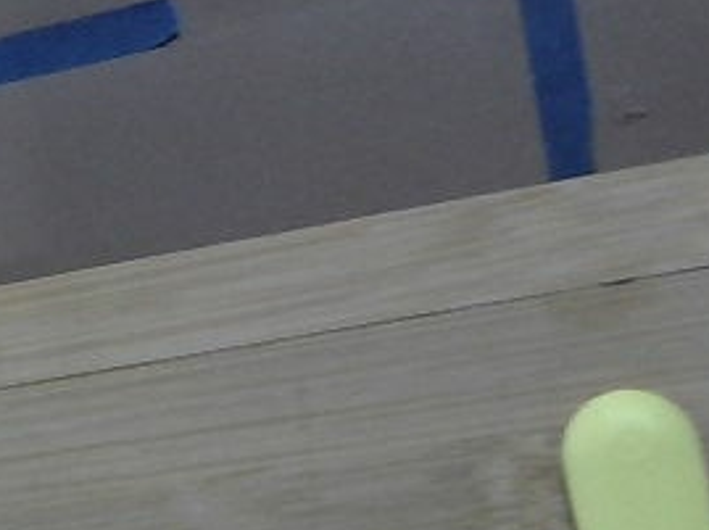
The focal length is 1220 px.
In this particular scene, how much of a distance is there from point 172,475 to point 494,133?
0.088m

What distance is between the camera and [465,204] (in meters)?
0.218

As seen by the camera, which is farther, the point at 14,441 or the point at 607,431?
the point at 14,441

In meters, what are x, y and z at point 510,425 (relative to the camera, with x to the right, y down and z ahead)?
(0.027, 0.028, 0.214)

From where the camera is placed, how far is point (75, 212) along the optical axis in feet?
0.808

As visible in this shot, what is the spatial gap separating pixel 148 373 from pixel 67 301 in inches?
0.84

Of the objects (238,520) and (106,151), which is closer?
(238,520)

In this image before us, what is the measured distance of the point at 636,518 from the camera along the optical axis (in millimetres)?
205

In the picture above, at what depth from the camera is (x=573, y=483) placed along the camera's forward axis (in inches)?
8.13

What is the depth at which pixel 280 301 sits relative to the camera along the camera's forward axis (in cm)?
22.2

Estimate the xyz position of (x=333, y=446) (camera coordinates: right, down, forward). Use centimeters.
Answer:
(-0.4, 3.3, 21.8)

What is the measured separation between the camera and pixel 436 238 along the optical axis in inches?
8.61

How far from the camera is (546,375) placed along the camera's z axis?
213 millimetres

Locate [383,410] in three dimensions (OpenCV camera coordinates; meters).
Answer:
(0.005, 0.026, 0.217)

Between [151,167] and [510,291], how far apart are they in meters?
0.078

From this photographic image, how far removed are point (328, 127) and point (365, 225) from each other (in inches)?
1.08

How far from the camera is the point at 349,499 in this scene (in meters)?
0.217

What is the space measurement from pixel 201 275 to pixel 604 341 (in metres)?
0.073

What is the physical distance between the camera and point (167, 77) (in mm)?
245

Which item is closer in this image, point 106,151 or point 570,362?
point 570,362

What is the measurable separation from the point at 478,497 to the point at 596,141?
0.069 metres
